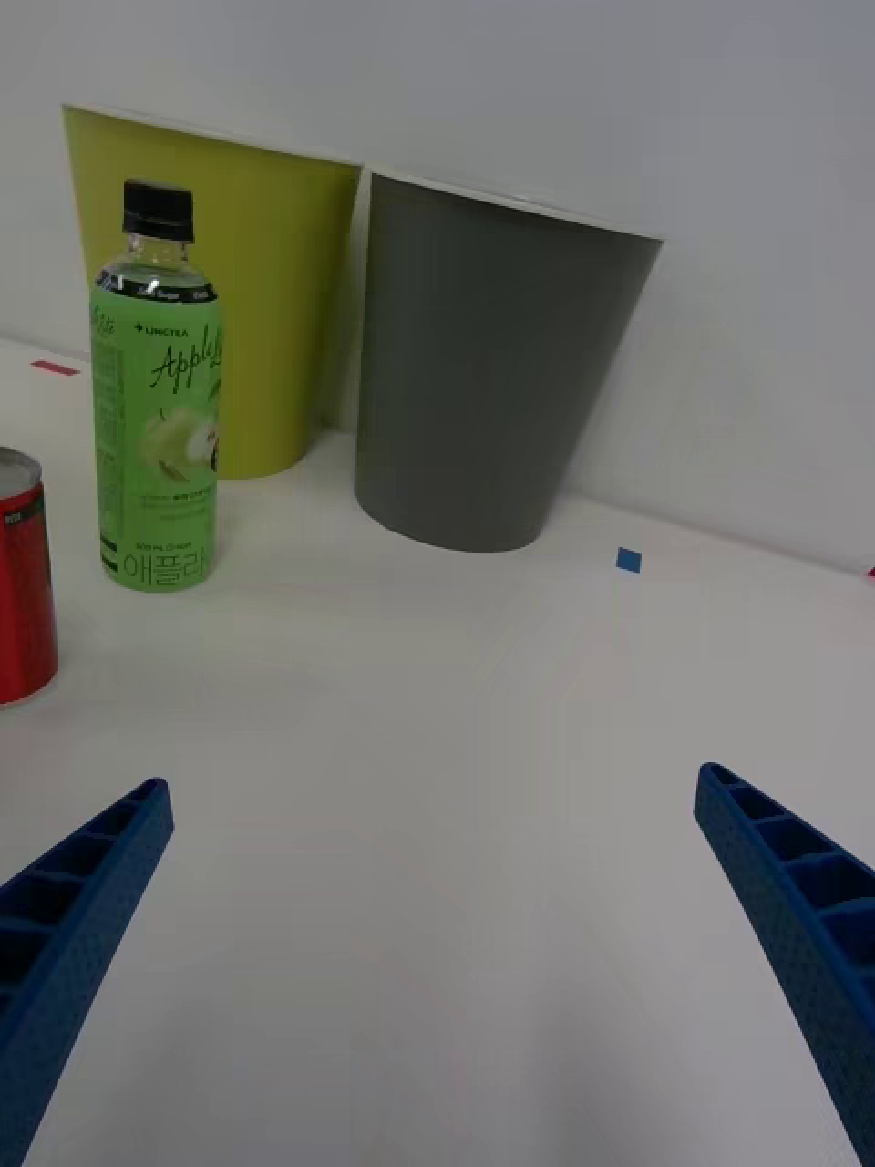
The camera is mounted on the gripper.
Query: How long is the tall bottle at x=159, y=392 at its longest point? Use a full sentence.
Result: Judging from the image, the tall bottle at x=159, y=392 is about 21cm long.
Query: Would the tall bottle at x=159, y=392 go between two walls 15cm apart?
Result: yes
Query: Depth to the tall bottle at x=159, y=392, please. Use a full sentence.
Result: The tall bottle at x=159, y=392 sits 35cm from the camera.
